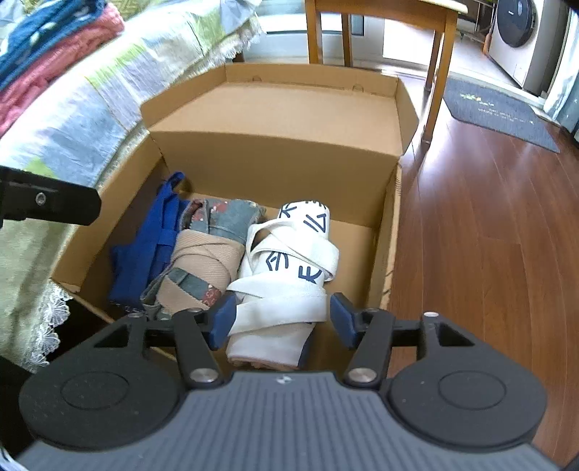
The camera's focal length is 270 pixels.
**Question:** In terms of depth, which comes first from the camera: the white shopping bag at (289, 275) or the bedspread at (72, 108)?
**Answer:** The white shopping bag

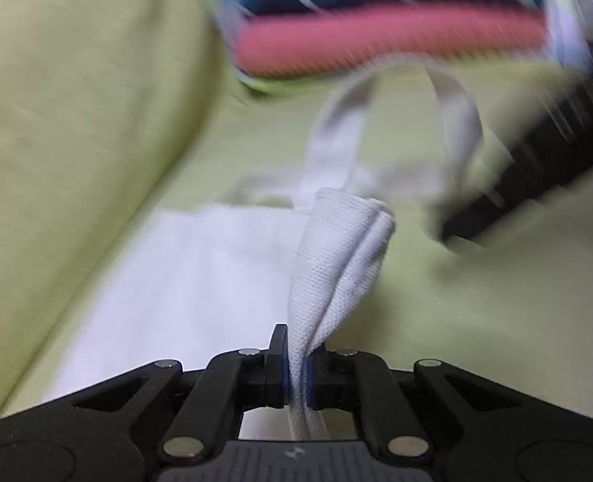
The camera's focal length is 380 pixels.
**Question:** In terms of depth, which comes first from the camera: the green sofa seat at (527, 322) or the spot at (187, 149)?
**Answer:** The green sofa seat at (527, 322)

